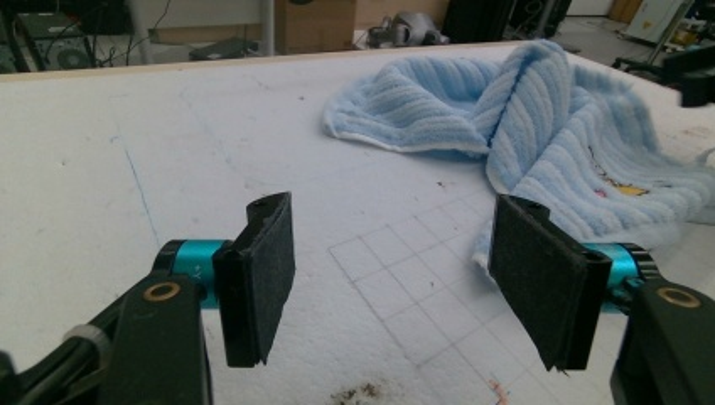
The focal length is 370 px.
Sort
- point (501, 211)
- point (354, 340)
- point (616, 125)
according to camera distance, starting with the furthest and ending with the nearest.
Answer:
point (616, 125)
point (354, 340)
point (501, 211)

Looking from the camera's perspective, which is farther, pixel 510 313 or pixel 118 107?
pixel 118 107

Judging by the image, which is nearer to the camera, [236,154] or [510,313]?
[510,313]

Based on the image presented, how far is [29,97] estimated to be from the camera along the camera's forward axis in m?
0.27

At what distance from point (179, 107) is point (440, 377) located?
26.7 cm

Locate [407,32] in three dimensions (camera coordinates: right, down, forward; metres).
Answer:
(0.334, -1.144, 2.462)

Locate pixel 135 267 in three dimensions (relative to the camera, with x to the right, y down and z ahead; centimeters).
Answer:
(-10.0, 2.9, 16.4)

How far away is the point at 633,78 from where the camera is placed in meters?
0.54

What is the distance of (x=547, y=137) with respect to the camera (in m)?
0.27

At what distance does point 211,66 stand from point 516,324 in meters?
0.35

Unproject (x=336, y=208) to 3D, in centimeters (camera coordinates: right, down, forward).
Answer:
(-1.2, 0.3, 21.4)

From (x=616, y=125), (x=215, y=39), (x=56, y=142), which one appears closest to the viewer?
(x=56, y=142)

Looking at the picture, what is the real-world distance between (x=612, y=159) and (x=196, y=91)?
35.3 centimetres

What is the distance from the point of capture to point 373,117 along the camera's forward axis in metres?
0.30

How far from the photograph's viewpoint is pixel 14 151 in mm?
219

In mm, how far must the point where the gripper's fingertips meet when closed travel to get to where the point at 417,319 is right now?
67

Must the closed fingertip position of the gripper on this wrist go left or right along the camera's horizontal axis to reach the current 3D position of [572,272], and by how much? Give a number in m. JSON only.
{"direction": "right", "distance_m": 0.031}

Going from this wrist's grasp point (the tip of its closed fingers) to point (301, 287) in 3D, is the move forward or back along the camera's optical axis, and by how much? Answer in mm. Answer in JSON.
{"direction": "forward", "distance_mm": 53}

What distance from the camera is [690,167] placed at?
303 mm

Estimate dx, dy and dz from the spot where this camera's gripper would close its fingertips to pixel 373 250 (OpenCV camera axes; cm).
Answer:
(-0.1, 1.8, 7.7)

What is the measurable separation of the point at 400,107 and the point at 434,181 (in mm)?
75

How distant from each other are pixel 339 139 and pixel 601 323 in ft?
0.65

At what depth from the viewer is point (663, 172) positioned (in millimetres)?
292

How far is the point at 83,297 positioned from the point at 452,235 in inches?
7.02

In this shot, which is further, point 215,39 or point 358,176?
point 215,39

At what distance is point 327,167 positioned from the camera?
246 millimetres

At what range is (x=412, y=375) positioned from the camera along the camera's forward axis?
0.14 meters
